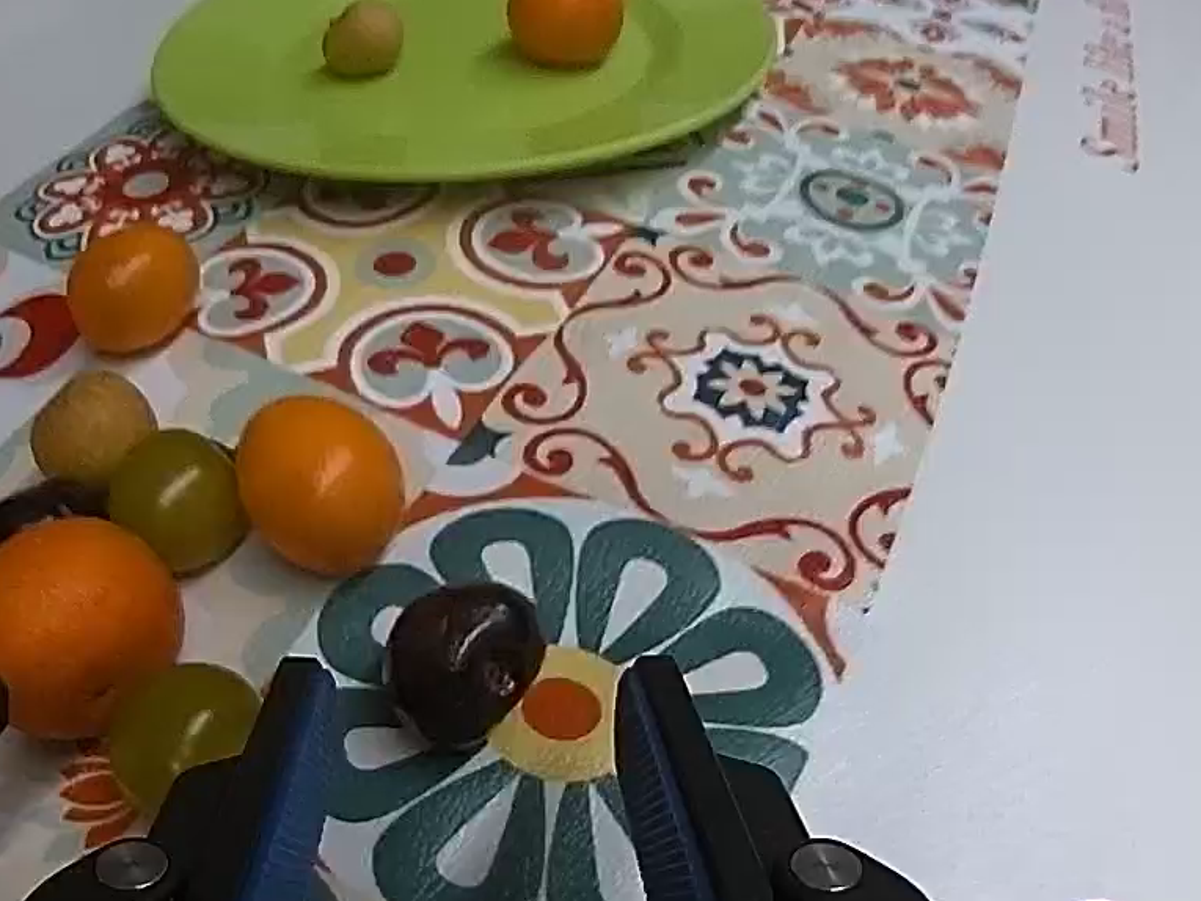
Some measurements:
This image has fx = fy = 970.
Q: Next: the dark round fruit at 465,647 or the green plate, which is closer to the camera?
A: dark round fruit
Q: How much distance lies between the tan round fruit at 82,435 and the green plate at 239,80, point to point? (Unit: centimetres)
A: 17.8
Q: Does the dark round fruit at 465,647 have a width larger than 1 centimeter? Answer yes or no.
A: Yes.
